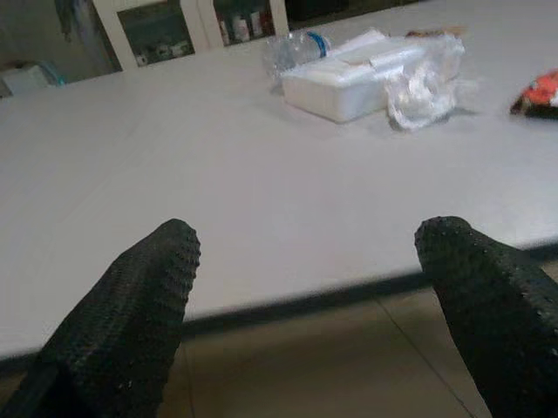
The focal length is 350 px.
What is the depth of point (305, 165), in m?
0.276
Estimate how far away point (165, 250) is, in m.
0.081
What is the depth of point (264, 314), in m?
0.176
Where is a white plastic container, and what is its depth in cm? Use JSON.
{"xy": [340, 87], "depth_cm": 31.2}
